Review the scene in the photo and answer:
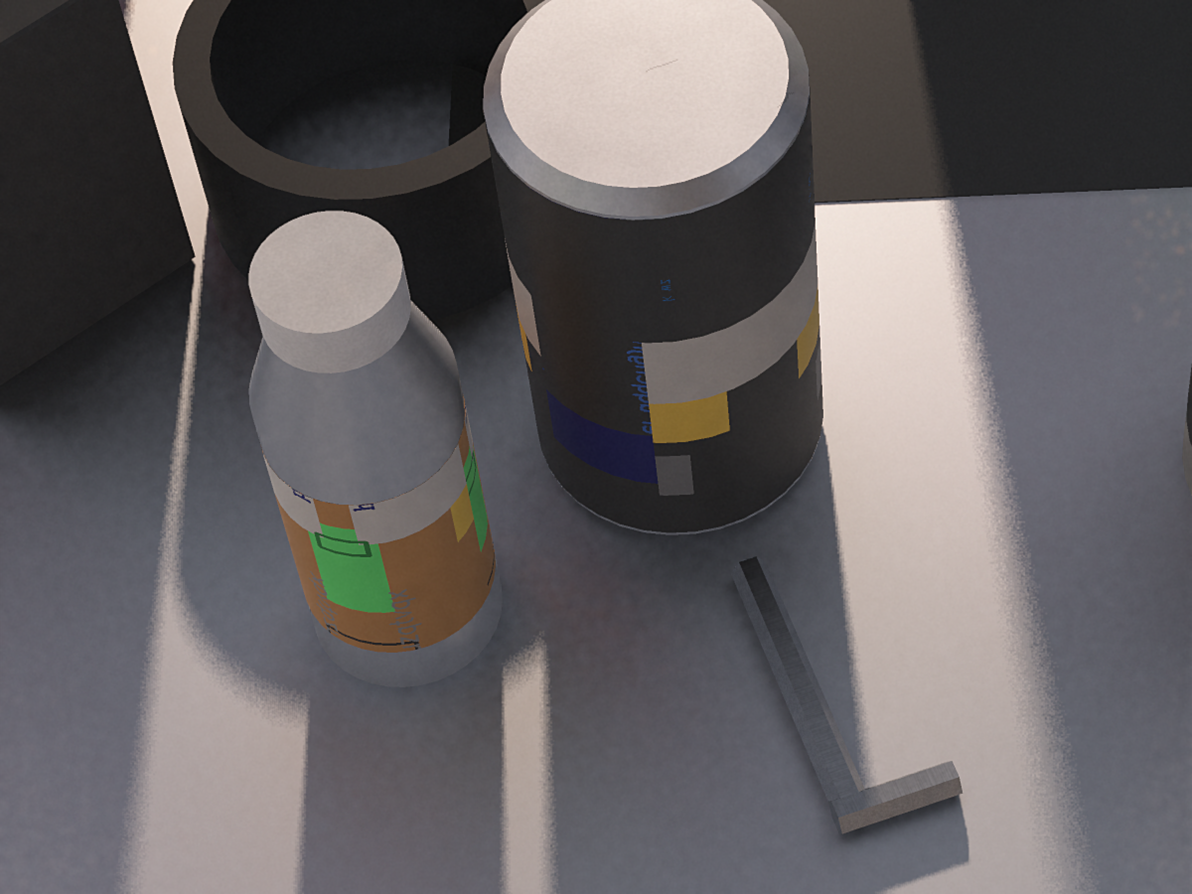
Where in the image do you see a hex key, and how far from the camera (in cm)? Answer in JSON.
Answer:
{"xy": [820, 721], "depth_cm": 68.3}

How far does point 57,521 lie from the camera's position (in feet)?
2.423

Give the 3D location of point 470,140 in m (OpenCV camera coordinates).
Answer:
(-0.029, -0.070, 0.730)

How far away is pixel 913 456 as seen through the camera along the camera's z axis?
729mm

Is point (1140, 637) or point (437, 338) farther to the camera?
point (1140, 637)

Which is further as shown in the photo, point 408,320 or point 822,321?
point 822,321

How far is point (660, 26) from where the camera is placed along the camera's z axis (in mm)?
647

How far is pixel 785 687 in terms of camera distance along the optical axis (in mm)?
691

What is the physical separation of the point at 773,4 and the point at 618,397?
0.173 m

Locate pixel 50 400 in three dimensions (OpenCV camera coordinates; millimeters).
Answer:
(-130, -11, 759)

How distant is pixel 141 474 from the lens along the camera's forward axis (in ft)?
2.442

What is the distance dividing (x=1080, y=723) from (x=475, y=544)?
136 millimetres

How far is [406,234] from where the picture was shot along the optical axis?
2.412 ft

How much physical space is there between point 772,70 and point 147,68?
0.235m

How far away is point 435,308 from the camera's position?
759 mm

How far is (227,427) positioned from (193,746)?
0.086 meters

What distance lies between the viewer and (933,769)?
675mm

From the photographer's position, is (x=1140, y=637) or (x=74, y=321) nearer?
(x=1140, y=637)
